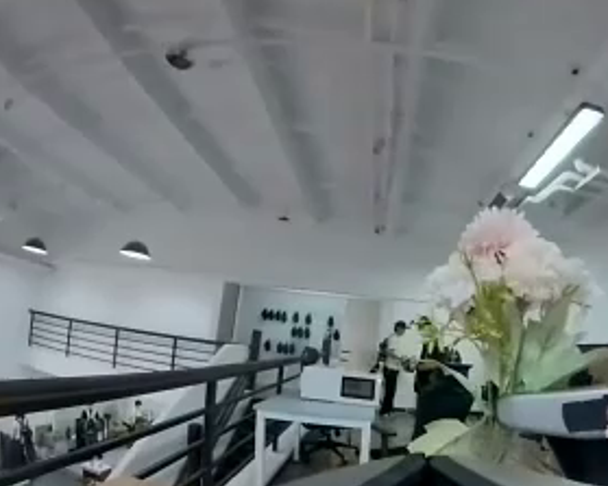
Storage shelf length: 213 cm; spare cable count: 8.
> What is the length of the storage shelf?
213 cm
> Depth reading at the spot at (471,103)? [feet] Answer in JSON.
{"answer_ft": 8.9}
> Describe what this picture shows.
It shows a bright indoor space with a white beamed ceiling, dark railings, a white table, a person in the background and a bunch of pale pink and white flowers on the right.
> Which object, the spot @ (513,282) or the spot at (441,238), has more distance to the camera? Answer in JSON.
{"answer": "spot at (441,238)"}
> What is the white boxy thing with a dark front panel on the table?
It looks like a microwave oven.
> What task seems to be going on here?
No clear task is under way, as the camera is just tilted up toward the ceiling of a large room.
